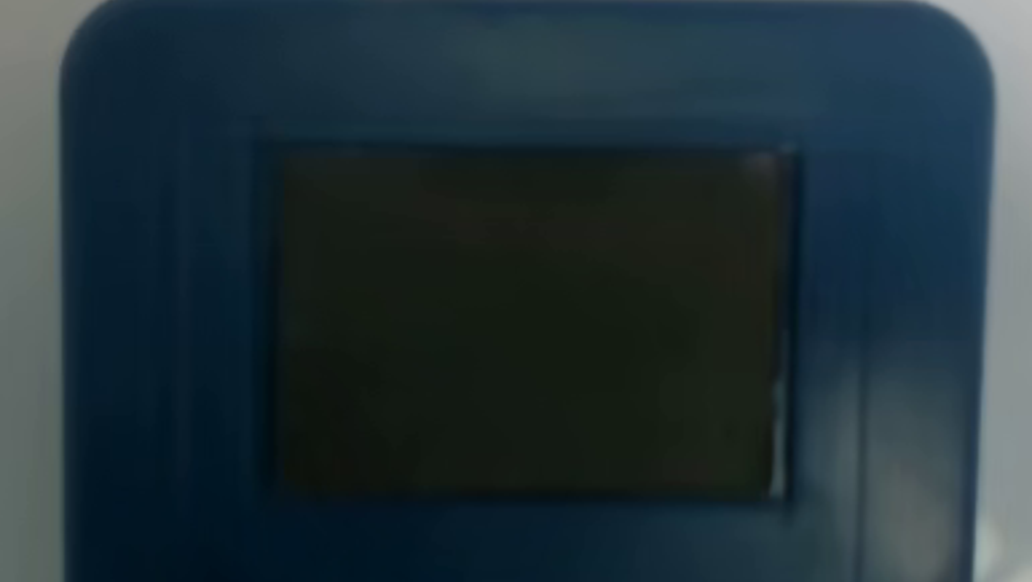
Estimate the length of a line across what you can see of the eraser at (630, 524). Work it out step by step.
Actual span ≈ 5.5 cm
Opposite edges: (68, 524), (974, 524)
Span in pixels = 974 − 68 = 906 px
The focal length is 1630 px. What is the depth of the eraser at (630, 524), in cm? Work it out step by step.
Distance from the camera = focal length × actual span / span in pixels = 1630 × 5.5 / 906 = 9.9 cm
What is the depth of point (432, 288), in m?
0.10
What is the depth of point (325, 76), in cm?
9.6
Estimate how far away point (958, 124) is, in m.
0.10
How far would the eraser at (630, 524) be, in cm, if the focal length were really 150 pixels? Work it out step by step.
Distance from the camera = focal length × actual span / span in pixels = 150 × 5.5 / 906 = 0.9 cm
